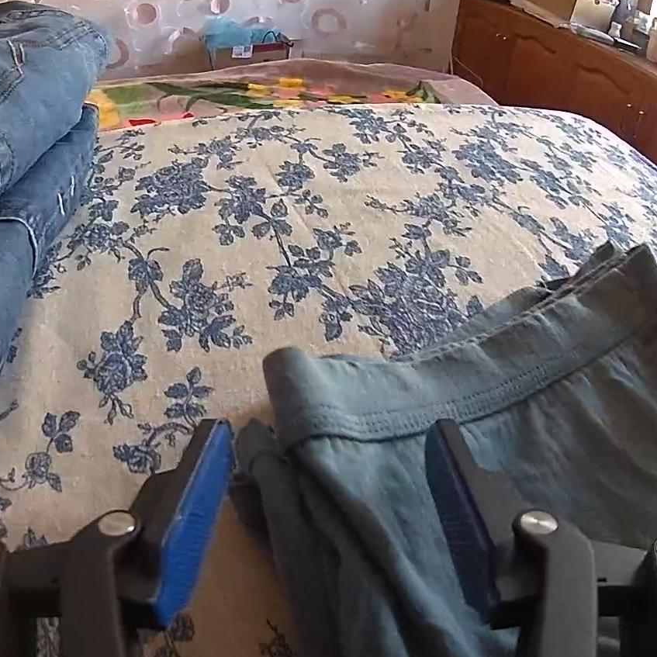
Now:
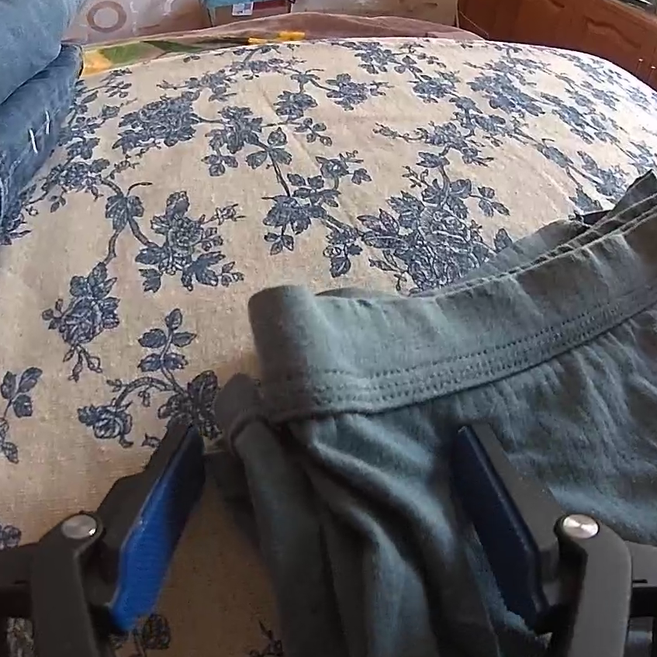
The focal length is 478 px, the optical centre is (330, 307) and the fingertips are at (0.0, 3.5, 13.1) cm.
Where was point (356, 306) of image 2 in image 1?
[346, 367]
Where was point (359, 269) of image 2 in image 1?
[349, 334]
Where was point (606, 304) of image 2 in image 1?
[558, 357]
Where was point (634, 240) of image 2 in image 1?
[587, 300]
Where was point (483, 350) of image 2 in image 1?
[451, 400]
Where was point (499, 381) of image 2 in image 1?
[466, 422]
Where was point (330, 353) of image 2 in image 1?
[325, 394]
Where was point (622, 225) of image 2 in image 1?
[575, 290]
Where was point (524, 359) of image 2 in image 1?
[487, 406]
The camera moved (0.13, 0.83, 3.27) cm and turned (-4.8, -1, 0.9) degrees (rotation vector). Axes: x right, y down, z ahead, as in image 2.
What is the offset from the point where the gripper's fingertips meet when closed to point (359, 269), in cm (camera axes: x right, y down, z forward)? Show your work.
In image 1: (349, 334)
Lens distortion: small
With the camera's turn undone = (349, 334) rotated by (4.8, 1, -0.9) degrees = (357, 294)
Parallax in y = 294 − 269 = 25 px
Pixels from centre = 294 − 307 = -13 px
Depth = (focal length × move down − pixels from centre × move ahead) / parallax = (478 × 0.83 − (-13) × 3.27) / 25 = (396.74 − (-42.51)) / 25 = 439.25 / 25 = 17.6 cm
Right of the camera = (x − centre x) × depth / focal length = (359 − 330) × 17.6 / 478 = 1.1 cm
Down from the camera = (y − centre y) × depth / focal length = (269 − 307) × 17.6 / 478 = -1.4 cm
From the fingertips = (right, down, depth) − fingertips = (1.1, -1.4, 17.6) − (0.0, 3.5, 13.1) = (1.1, -4.9, 4.5) cm
Is that point where the fingertips would close? no
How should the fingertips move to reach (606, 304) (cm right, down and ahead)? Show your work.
In image 1: (558, 357)
Lens distortion: too large to triangulate
Estimated depth ≈ 14.1 cm
Right of the camera ≈ 9.2 cm
Down from the camera ≈ -0.1 cm
From the fingertips = (right, down, depth) − fingertips = (9.2, -0.1, 14.1) − (0.0, 3.5, 13.1) = (9.2, -3.6, 1.0) cm
Is that point where the fingertips would close? no
